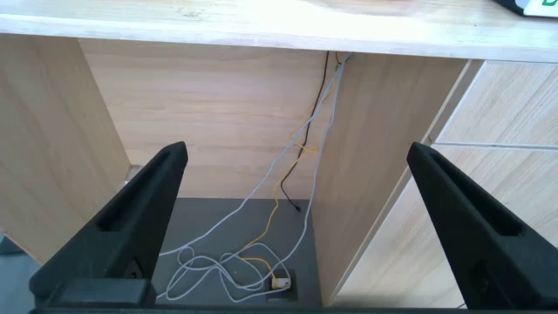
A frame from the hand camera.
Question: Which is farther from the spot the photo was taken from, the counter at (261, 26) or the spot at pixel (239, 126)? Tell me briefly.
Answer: That's the spot at pixel (239, 126).

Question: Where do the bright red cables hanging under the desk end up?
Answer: The cables aren't bright red; they are white, yellow and black, and some of them lie tangled on the floor.

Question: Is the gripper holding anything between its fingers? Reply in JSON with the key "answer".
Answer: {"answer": "no"}

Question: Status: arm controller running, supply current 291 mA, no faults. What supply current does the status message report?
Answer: 291 mA

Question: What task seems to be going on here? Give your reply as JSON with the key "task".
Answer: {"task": "unclear; the open gripper is facing the edge of a desk, perhaps about to reach for something on top"}

